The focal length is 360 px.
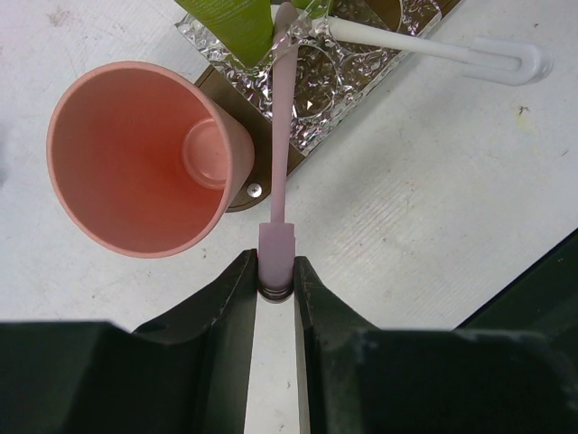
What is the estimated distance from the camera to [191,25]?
186 mm

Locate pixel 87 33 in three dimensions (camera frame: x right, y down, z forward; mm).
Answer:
(-169, -157, 296)

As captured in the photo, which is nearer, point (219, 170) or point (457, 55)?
point (457, 55)

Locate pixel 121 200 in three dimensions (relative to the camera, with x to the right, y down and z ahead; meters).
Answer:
(-0.092, -0.012, 0.197)

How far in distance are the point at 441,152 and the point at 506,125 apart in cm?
5.3

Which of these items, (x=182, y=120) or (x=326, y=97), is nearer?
(x=326, y=97)

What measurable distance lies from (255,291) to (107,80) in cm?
12.3

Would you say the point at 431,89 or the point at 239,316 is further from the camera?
the point at 431,89

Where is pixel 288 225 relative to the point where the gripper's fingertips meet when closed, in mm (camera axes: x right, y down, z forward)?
(6, -15, -11)

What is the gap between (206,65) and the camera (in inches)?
11.53

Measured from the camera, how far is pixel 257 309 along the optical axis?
0.285ft

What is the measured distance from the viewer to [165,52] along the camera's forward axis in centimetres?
29.3

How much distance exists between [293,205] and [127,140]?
148 mm

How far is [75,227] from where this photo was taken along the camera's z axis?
0.34 m

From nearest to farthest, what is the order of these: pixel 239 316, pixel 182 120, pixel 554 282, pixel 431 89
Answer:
pixel 239 316 → pixel 182 120 → pixel 431 89 → pixel 554 282

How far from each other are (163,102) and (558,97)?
29.3 cm

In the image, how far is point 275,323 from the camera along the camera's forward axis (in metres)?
0.08

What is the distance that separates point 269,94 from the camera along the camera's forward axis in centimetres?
19.2

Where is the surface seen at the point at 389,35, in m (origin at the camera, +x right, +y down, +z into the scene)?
(0.050, -0.091, 0.172)

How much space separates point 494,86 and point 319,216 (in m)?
0.17

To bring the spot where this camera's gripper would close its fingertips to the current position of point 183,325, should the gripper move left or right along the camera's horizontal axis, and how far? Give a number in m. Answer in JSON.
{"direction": "left", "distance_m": 0.017}

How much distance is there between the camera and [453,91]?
27.9cm

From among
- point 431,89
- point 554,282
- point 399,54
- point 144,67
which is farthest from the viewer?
point 554,282

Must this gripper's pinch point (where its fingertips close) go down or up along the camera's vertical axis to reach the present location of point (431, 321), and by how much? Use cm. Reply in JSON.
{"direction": "down", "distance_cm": 7.5}

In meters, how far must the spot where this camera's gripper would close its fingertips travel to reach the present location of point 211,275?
0.20

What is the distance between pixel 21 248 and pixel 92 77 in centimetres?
28.2

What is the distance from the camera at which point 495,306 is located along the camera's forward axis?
31.6cm
